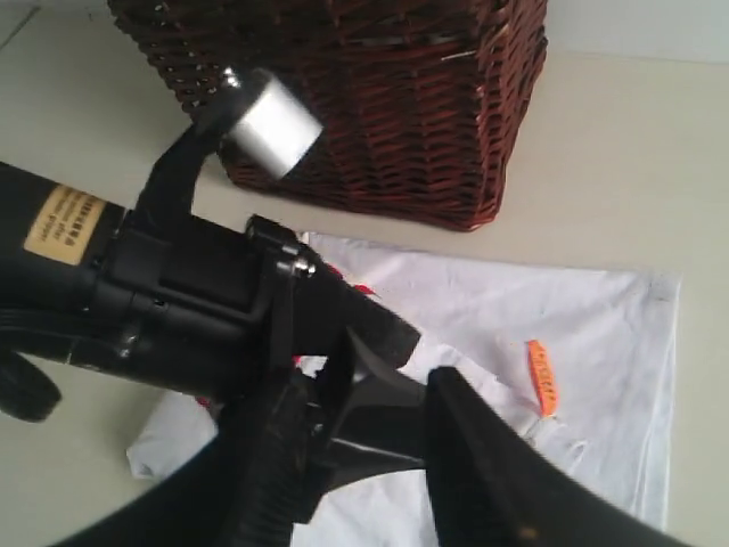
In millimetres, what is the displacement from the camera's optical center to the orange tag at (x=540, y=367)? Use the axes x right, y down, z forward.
(132, 86, 417)

